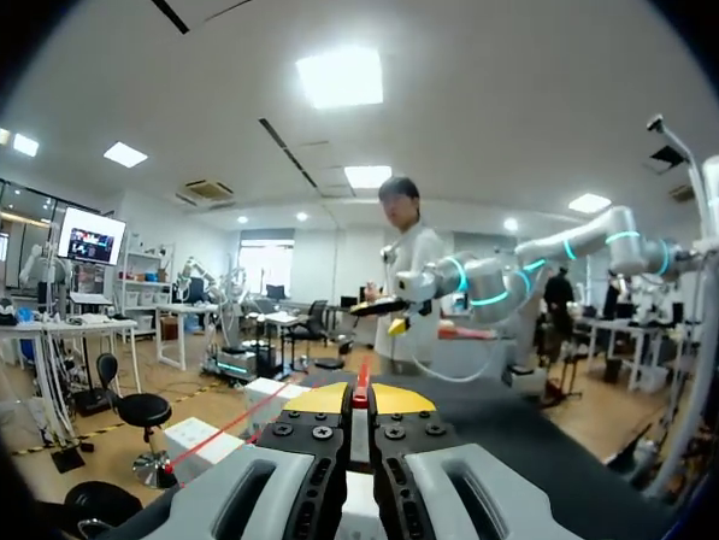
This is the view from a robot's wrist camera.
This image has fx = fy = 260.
Operator: I'm trying to tell which is farther from the camera, the surface at x=547, y=147 or the surface at x=241, y=83.
Robot: From the camera's viewpoint, the farther of the surface at x=547, y=147 and the surface at x=241, y=83 is the surface at x=547, y=147.
Operator: Depth to the surface at x=475, y=215, please.
Robot: The camera sees the surface at x=475, y=215 at a depth of 426 cm.
Operator: Find the distance between the surface at x=475, y=215 and the surface at x=245, y=270.
Robot: From the surface at x=475, y=215 to the surface at x=245, y=270 it is 398 cm.
Operator: So is the surface at x=245, y=270 further from the camera than 100 cm, would you say? Answer yes or no.
Robot: Yes.
